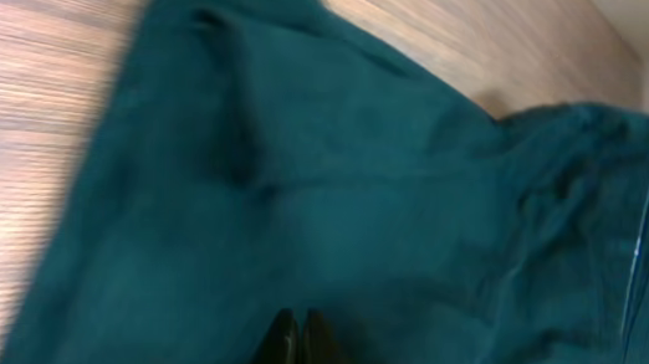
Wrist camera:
1. How much distance lies between point (295, 73) and point (645, 224), point to point?
a) 70.7 cm
b) 46.6 cm
c) 30.8 cm
d) 20.3 cm
c)
2. Is point (645, 224) at less than 16 cm from the camera?
a) No
b) Yes
a)
3. How much farther than point (618, 336) is point (633, 5) from the camera?
a) 44.9 cm
b) 81.2 cm
c) 24.8 cm
c)
4. How much is the distance from point (438, 296) to point (42, 262)?
a) 15.0 cm
b) 25.4 cm
c) 72.5 cm
d) 42.9 cm
b)
5. i need the depth for point (438, 296)
a) 43.7 cm
b) 30.4 cm
c) 21.1 cm
d) 14.6 cm
b)
